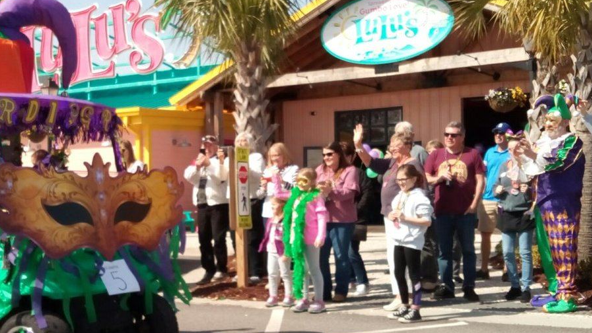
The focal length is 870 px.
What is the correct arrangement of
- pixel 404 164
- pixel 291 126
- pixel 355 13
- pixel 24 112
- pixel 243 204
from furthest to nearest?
pixel 291 126 > pixel 355 13 > pixel 243 204 > pixel 404 164 > pixel 24 112

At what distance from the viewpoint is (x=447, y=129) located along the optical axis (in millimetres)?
9855

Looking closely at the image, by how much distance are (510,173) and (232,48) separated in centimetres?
415

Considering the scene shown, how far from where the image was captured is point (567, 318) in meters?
8.59

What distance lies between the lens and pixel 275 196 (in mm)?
9627

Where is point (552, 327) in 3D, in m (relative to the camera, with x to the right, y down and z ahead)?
(2.37, 1.49, 8.18)

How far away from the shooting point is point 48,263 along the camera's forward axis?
564cm

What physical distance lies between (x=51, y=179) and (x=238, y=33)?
5.96 m

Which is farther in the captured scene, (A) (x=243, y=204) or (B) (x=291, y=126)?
(B) (x=291, y=126)

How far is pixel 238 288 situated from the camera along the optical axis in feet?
35.6

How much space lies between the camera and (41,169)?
5.71 meters

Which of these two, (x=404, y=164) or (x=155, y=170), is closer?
(x=155, y=170)

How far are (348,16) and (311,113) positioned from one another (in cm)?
333

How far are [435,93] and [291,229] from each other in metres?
9.20

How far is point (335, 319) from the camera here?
884 centimetres

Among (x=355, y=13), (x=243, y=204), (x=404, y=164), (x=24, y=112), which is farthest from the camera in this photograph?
(x=355, y=13)

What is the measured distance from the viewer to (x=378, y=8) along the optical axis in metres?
16.0

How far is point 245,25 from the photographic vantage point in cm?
1120

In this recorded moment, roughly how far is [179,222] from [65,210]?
3.41 ft

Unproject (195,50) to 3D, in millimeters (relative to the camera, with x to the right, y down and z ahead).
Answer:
(-1399, -1615, 12018)

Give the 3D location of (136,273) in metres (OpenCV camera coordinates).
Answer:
(-1.15, 0.77, 6.16)

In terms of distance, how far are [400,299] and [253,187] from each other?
298 cm

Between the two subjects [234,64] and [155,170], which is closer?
[155,170]
